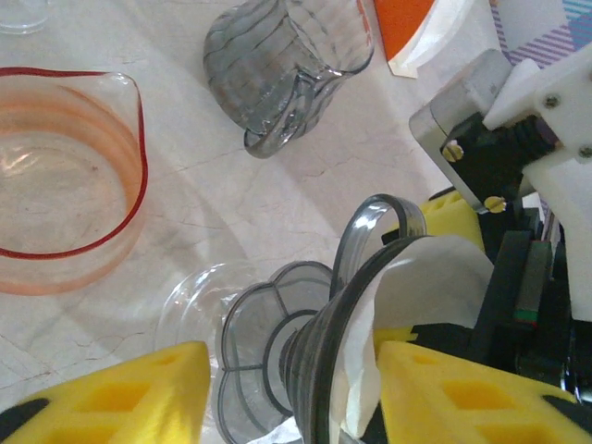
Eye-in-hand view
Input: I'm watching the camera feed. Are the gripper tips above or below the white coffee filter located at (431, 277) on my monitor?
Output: below
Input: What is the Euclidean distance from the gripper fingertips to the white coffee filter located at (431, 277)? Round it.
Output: 2 inches
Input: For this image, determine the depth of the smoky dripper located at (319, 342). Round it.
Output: 4 inches
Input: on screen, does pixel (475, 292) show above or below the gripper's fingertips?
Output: above
